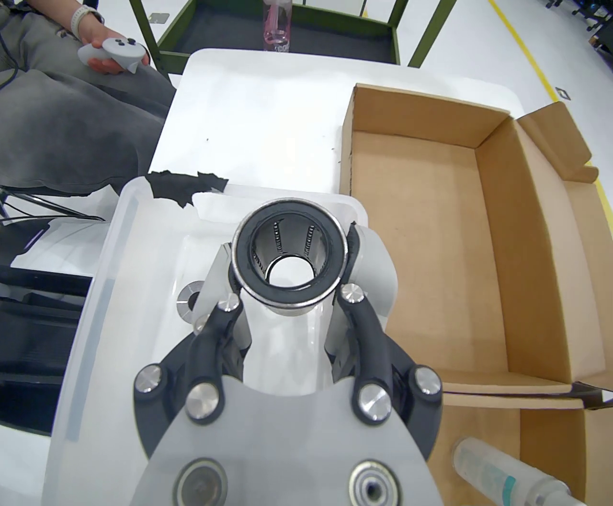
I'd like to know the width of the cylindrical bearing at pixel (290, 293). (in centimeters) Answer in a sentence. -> The true width of the cylindrical bearing at pixel (290, 293) is 5.3 cm.
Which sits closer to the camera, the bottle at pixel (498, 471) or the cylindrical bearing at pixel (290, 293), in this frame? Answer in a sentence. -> In this photo, of the bottle at pixel (498, 471) and the cylindrical bearing at pixel (290, 293), the one closer to the camera is the cylindrical bearing.
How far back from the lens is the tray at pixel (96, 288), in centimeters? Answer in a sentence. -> Seen from the camera, the tray at pixel (96, 288) lies at a depth of 15.5 cm.
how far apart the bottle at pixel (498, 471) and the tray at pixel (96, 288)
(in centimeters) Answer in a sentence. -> In the real scene, the bottle at pixel (498, 471) and the tray at pixel (96, 288) are separated by 33.8 cm, point to point.
